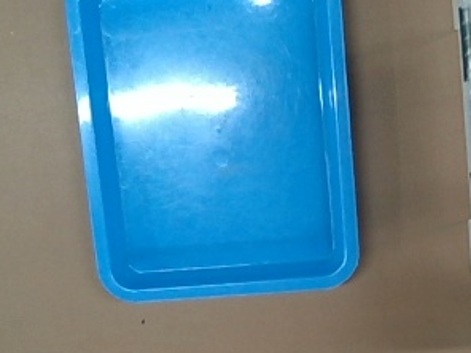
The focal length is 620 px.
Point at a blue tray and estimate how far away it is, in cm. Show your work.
Pixel: (214, 161)
Endpoints: (81, 135), (349, 113)
Apparent size = √((349 - 81)² + (135 - 113)²) = 269 px
True size ≈ 26.5 cm
Distance from the camera = focal length × true size / apparent size = 620 × 26.5 / 269 = 61.1 cm
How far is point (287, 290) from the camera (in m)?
0.623
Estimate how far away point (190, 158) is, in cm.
63.3
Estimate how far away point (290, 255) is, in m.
0.644
